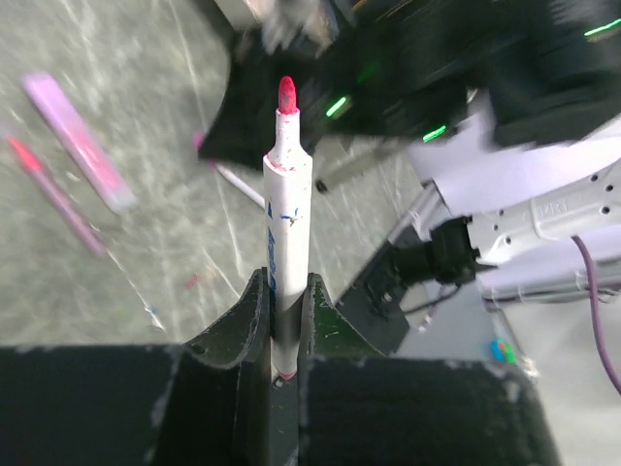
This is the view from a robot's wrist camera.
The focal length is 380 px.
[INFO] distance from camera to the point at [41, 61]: 0.308 meters
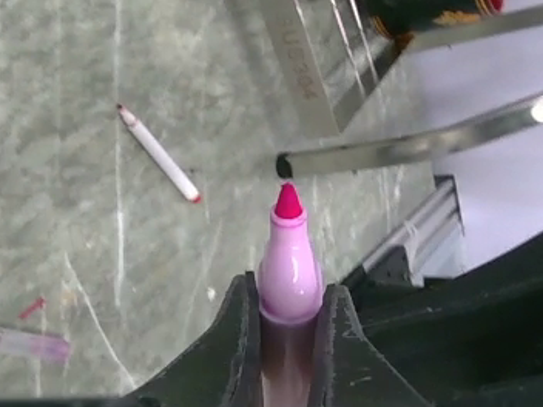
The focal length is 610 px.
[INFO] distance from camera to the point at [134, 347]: 0.387 meters
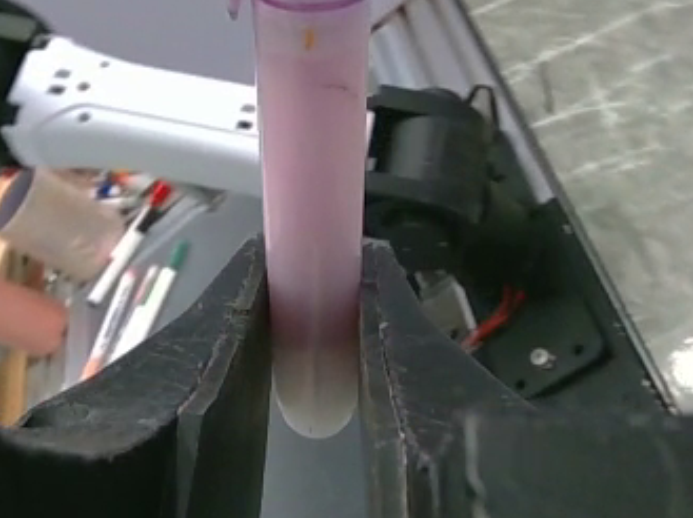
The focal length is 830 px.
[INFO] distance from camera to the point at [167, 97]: 0.441 meters
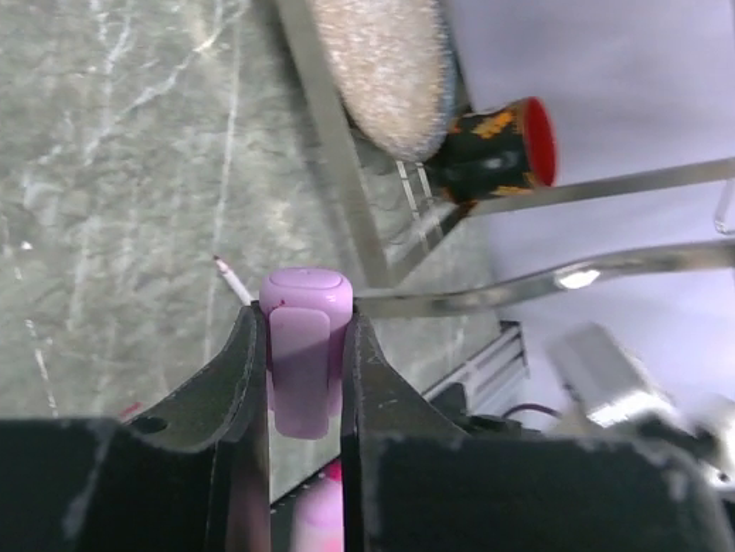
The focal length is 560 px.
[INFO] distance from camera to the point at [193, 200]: 0.424 meters
